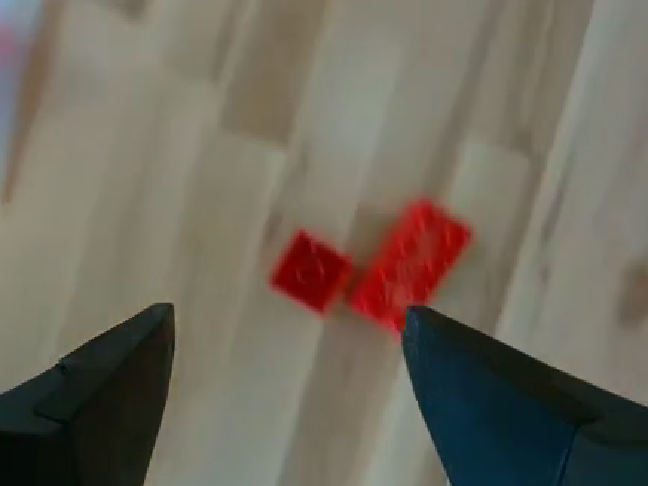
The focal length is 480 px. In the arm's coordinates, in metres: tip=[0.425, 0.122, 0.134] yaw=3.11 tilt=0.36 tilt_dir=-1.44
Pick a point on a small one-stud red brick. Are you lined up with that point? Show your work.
Small one-stud red brick: pixel (312, 271)
Spot straight below the gripper: (291, 287)
Error right in the picture ≈ 0.011 m
Error up in the picture ≈ 0.007 m
Picture right, in the arm's axes = (cos(yaw), sin(yaw)) = (cos(3.11), sin(3.11)) = (-1.000, 0.032)
Picture up, in the arm's axes = (-sin(yaw), cos(yaw)) = (-0.032, -1.000)
Move = error right × picture right + error up × picture up = 0.011 × (-1.000, 0.032) + 0.007 × (-0.032, -1.000) = (-0.011, -0.007) m
New position = tip + move = (0.425, 0.122) + (-0.011, -0.007) = (0.414, 0.115) m
Distance to move = √((-0.011)² + (-0.007)²) = 0.013 m
Lined up (within 0.02 m)? 0.013 < 0.02, so yes
